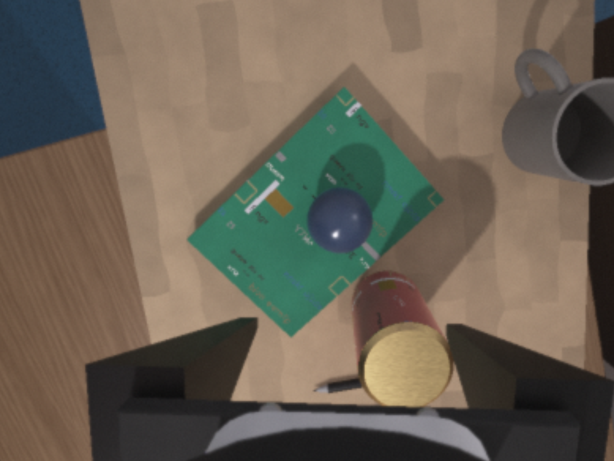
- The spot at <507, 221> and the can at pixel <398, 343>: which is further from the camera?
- the spot at <507, 221>
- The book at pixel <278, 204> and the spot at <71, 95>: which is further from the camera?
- the spot at <71, 95>
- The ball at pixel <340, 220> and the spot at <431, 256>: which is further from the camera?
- the spot at <431, 256>
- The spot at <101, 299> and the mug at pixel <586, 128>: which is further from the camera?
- the spot at <101, 299>
